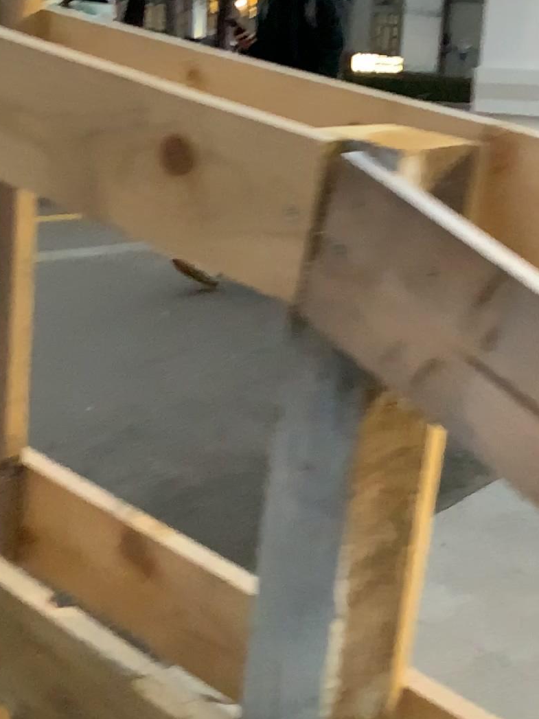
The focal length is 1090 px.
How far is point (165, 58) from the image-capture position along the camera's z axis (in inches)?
39.5

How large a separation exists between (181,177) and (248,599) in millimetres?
446

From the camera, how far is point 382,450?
889 millimetres

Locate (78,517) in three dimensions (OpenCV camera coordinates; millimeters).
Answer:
(-224, 184, 1319)

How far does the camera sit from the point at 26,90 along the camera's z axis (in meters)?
0.93

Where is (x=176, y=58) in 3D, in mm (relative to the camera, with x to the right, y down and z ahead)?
(-88, -282, 1011)

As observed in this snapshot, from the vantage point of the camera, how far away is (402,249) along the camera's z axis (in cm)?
75

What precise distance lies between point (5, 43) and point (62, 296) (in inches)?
140

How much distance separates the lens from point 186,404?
3430 millimetres

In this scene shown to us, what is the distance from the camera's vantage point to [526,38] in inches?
134

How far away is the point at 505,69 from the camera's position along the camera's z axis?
3.48 meters

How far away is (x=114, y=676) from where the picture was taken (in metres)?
1.03

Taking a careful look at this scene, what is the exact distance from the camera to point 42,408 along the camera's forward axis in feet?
11.3

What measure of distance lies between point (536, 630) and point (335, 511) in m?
1.45

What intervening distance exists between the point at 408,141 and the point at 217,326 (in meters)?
3.34

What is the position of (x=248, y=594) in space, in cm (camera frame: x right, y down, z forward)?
(-2, 23, 109)
